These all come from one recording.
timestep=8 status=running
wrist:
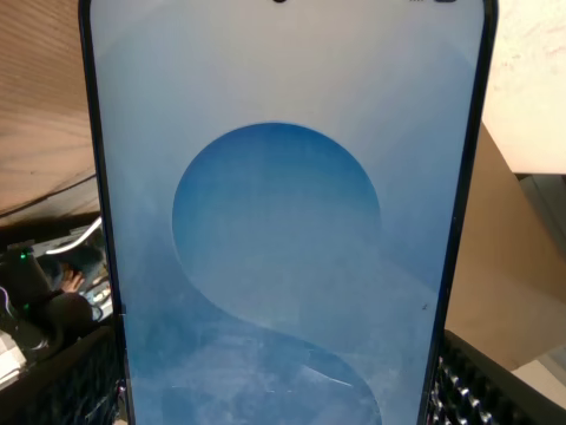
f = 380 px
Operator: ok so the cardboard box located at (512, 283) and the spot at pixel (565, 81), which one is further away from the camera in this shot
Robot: The cardboard box located at (512, 283)
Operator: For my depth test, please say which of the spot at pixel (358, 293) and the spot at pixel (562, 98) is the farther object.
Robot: The spot at pixel (562, 98)
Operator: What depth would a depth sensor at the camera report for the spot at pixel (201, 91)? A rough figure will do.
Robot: 7 cm
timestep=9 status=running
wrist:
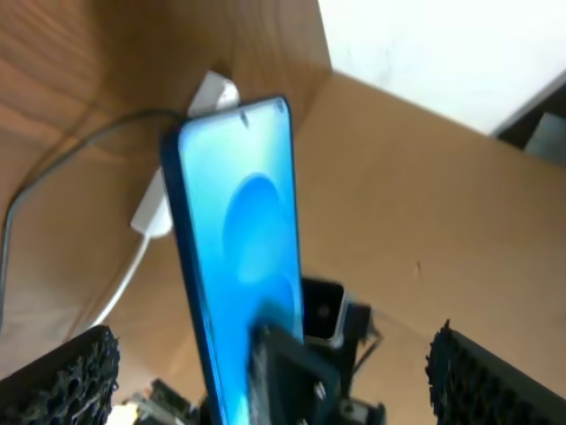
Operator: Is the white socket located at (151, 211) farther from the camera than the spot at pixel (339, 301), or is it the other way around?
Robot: The white socket located at (151, 211)
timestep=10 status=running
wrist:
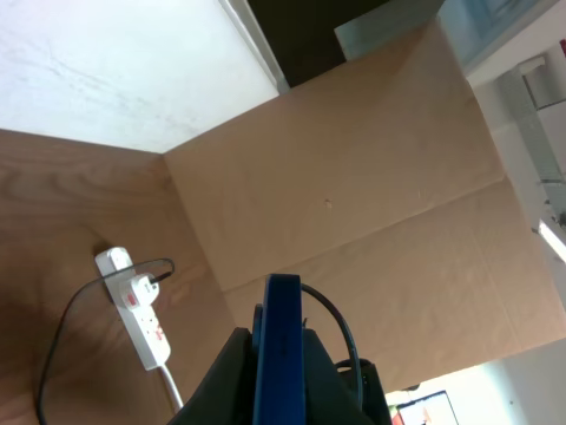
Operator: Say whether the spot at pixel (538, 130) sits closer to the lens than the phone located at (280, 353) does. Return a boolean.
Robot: False
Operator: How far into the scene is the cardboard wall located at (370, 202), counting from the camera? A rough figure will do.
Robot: 94 cm
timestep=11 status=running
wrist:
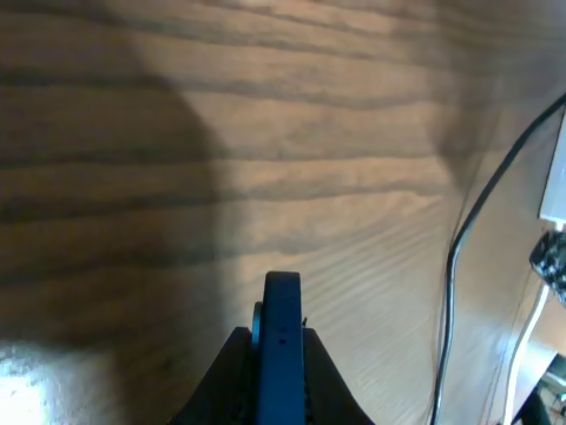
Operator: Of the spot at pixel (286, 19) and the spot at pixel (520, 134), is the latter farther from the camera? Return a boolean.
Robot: True
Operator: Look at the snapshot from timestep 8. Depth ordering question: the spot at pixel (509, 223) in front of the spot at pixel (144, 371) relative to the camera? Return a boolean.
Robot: False
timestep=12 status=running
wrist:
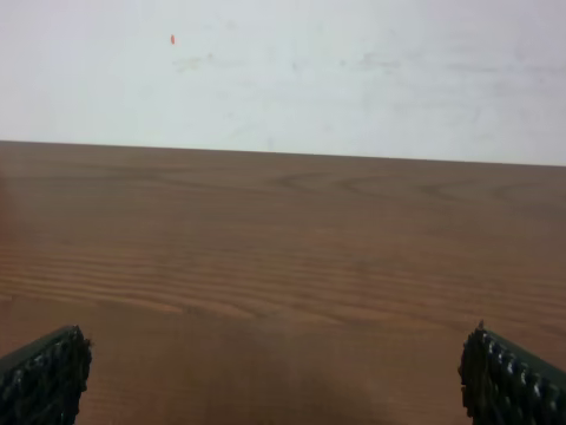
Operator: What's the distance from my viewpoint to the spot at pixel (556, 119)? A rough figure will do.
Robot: 56 cm
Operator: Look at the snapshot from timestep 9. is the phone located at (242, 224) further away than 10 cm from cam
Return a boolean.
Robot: True
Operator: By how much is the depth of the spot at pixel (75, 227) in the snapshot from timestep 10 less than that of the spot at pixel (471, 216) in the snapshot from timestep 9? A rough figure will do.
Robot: 15 cm
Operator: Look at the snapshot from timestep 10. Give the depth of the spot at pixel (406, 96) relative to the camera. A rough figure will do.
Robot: 89 cm
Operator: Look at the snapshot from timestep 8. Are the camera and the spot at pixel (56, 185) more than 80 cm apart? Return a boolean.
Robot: False
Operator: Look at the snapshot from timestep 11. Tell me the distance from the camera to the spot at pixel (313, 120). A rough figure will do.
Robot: 13 cm
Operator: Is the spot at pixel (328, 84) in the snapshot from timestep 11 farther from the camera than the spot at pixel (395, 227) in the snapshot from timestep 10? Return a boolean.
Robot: False
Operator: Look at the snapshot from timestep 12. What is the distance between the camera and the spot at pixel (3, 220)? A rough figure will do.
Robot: 44 cm
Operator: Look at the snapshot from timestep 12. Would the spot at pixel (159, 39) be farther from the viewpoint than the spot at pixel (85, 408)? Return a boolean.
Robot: True
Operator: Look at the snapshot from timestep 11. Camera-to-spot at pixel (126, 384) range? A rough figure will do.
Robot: 10 cm
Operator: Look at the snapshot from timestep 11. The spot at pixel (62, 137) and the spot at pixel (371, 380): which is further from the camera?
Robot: The spot at pixel (371, 380)
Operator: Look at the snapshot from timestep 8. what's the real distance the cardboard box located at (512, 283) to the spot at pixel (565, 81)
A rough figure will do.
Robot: 50 cm
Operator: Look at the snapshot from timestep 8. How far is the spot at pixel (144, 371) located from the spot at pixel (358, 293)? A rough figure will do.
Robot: 6 cm
